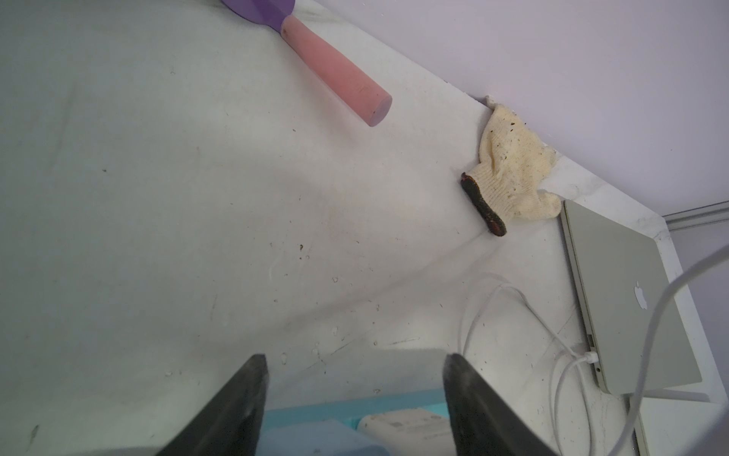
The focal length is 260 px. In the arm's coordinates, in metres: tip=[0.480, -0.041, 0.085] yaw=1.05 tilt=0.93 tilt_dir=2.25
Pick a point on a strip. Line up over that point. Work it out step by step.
Strip: at (311, 410)
Spot straight below the gripper: (308, 355)
Gap right in the image ≈ 0.004 m
Gap up in the image ≈ -0.027 m
Image right, in the arm's axes = (cos(yaw), sin(yaw)) = (cos(1.05), sin(1.05)) = (0.498, 0.867)
Image up, in the arm's axes = (-sin(yaw), cos(yaw)) = (-0.867, 0.498)
Move = gap right * image right + gap up * image up = 0.004 * (0.498, 0.867) + (-0.027) * (-0.867, 0.498) = (0.025, -0.010) m
Target = tip + move = (0.480, -0.041) + (0.025, -0.010) = (0.505, -0.051) m
Distance to move = sqrt(0.025^2 + (-0.010)^2) = 0.027 m
Lined up before moving (within 0.02 m)? 0.027 >= 0.02, so no
